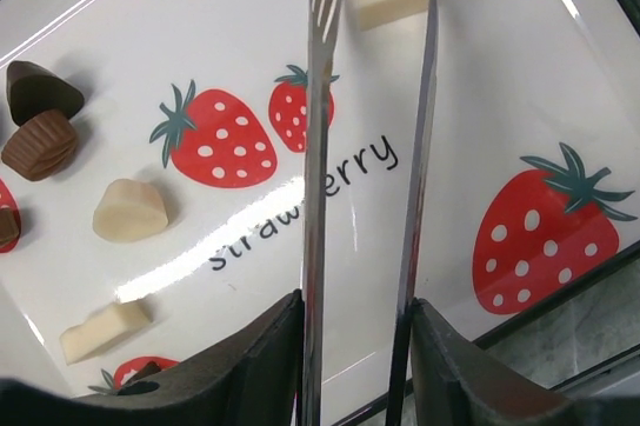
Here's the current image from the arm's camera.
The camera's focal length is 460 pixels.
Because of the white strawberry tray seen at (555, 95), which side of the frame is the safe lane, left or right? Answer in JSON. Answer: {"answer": "left"}
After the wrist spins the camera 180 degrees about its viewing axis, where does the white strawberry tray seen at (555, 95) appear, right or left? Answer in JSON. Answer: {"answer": "left"}
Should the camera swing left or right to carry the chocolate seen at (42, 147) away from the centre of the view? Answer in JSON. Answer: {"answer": "right"}
